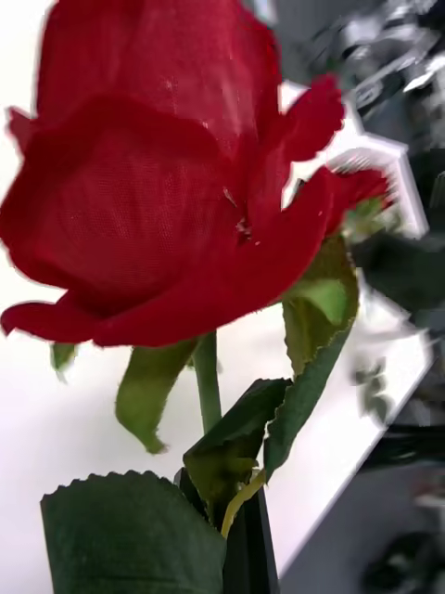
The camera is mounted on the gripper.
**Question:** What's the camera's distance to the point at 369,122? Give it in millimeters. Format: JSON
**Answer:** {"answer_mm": 3339}

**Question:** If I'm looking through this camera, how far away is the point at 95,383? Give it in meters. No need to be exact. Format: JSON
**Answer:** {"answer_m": 0.34}

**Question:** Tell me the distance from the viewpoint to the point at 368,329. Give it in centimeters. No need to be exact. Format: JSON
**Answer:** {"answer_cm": 75}

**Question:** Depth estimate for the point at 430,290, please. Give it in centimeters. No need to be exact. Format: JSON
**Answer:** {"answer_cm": 30}

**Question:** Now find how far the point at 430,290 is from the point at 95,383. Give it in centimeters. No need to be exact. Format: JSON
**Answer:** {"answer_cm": 31}

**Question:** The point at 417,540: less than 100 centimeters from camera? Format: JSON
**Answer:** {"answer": false}

